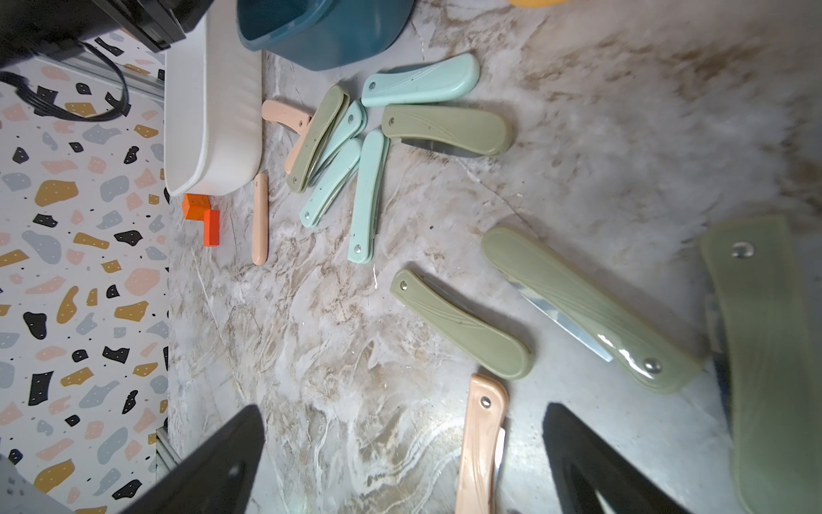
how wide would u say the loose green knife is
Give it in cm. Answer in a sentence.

That'd be about 2.0 cm.

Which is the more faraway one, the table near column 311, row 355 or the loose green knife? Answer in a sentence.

My answer is the table.

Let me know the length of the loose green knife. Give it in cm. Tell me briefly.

Probably 9.8 cm.

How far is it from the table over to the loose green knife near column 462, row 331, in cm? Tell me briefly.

Just about 17.3 cm.

